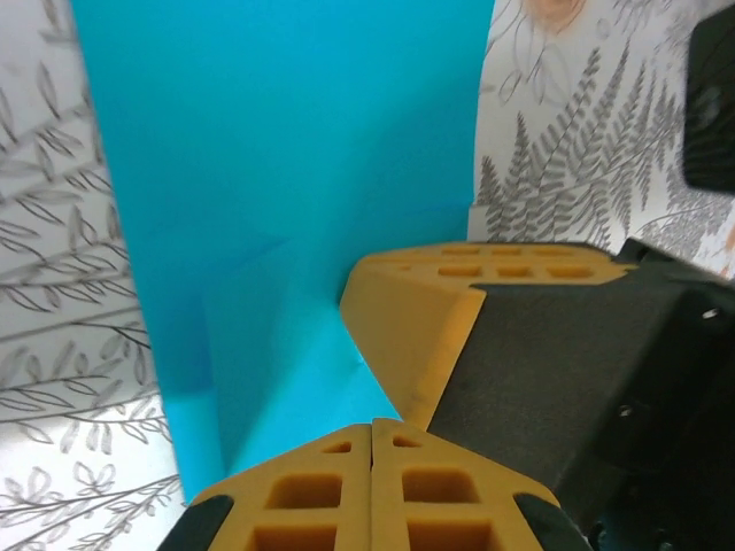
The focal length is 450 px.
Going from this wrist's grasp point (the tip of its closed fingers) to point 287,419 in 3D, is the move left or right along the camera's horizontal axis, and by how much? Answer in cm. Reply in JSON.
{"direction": "left", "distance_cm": 2.2}

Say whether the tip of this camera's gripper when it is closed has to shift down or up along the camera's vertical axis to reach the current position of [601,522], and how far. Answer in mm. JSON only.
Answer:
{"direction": "down", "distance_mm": 22}

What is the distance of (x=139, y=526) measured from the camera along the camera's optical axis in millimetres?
106

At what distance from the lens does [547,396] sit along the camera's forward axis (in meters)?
0.090

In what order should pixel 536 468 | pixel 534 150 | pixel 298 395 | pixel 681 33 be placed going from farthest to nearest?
pixel 681 33, pixel 534 150, pixel 298 395, pixel 536 468

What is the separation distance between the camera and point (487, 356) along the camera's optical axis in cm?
9.0

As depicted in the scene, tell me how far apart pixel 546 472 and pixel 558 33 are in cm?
12.9

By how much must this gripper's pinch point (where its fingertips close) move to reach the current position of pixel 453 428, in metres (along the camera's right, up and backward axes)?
(0.017, 0.002, -0.002)

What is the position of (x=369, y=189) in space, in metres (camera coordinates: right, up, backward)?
(0.002, 0.022, -0.115)

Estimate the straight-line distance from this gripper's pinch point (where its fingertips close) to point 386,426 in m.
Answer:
0.009

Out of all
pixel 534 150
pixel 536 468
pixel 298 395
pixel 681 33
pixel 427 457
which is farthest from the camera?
pixel 681 33

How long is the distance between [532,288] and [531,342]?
0.034ft

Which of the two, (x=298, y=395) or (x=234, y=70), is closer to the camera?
(x=234, y=70)

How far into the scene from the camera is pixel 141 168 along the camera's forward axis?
0.266 ft

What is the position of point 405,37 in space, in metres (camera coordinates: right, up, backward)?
(0.010, 0.057, -0.107)

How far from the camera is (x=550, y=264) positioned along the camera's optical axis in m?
0.106

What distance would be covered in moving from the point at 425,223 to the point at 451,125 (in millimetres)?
28

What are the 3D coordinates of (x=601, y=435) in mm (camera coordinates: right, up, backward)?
(49, -33, -93)

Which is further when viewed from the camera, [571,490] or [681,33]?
[681,33]

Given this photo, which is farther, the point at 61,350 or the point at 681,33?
the point at 681,33

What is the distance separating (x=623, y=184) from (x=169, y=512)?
8.42 inches

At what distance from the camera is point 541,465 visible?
9.4 centimetres

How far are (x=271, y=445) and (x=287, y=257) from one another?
54 millimetres

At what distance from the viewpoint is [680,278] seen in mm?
91

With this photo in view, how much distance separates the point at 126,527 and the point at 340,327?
0.225ft

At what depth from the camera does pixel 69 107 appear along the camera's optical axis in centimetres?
7.2

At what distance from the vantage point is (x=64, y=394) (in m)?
0.086
